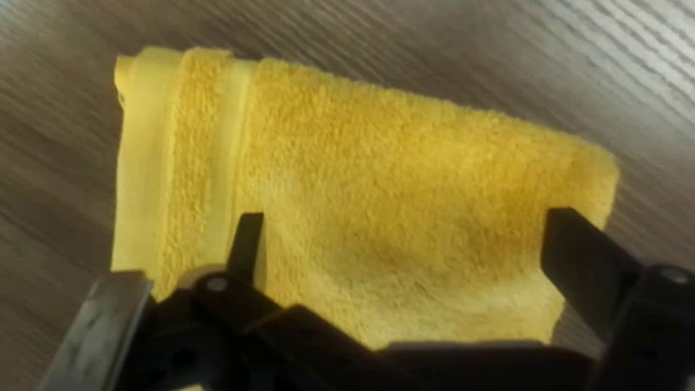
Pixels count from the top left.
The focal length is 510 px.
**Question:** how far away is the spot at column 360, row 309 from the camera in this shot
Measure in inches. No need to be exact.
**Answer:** I'd estimate 7 in.

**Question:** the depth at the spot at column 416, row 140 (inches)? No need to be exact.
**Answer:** The camera is 7 in from the spot at column 416, row 140.

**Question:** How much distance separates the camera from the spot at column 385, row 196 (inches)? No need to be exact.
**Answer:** Looks like 7 in.

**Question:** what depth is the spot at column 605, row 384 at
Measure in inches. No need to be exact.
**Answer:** Roughly 3 in from the viewpoint.

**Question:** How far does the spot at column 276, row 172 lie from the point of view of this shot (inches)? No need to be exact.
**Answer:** 7 in, roughly.

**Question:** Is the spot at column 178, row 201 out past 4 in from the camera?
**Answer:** Yes.

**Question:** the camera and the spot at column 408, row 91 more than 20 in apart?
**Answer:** No.

